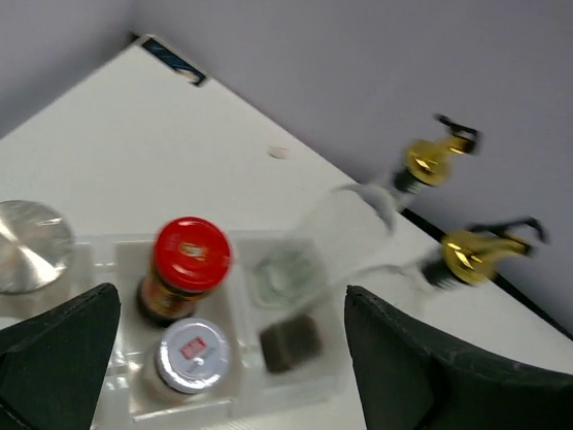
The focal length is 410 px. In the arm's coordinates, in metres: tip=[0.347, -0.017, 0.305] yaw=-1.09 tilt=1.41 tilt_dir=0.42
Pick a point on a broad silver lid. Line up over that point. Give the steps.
Broad silver lid: at (15, 246)
Going straight down, the gripper lands at: (124, 400)
Gap right in the image ≈ -0.098 m
Gap up in the image ≈ 0.069 m
Image right, in the arm's axes = (cos(yaw), sin(yaw)) = (cos(-1.09), sin(-1.09)) = (0.462, -0.887)
Image up, in the arm's axes = (-sin(yaw), cos(yaw)) = (0.887, 0.462)
Move = gap right × image right + gap up × image up = -0.098 × (0.462, -0.887) + 0.069 × (0.887, 0.462) = (0.016, 0.119) m
New position = tip + move = (0.347, -0.017) + (0.016, 0.119) = (0.363, 0.102) m
Length of the move = √(0.016² + 0.119²) = 0.120 m
Lined up to begin with (within 0.02 m)? 0.120 ≥ 0.02, so no
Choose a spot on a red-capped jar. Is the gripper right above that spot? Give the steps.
Red-capped jar: at (192, 254)
Going straight down, the gripper lands at: (124, 400)
Gap right in the image ≈ 0.023 m
Gap up in the image ≈ 0.098 m
Image right, in the arm's axes = (cos(yaw), sin(yaw)) = (cos(-1.09), sin(-1.09)) = (0.462, -0.887)
Image up, in the arm's axes = (-sin(yaw), cos(yaw)) = (0.887, 0.462)
Move = gap right × image right + gap up × image up = 0.023 × (0.462, -0.887) + 0.098 × (0.887, 0.462) = (0.098, 0.025) m
New position = tip + move = (0.347, -0.017) + (0.098, 0.025) = (0.445, 0.008) m
Length of the move = √(0.098² + 0.025²) = 0.101 m
Lined up (within 0.02 m)? 0.101 ≥ 0.02, so no
